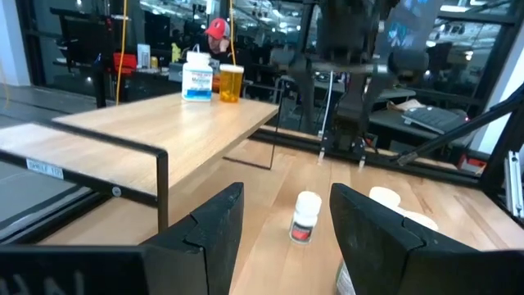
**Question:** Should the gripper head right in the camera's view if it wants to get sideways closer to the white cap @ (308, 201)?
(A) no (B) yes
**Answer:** B

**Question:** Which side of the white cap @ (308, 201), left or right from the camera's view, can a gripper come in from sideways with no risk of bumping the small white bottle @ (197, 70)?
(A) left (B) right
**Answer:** B

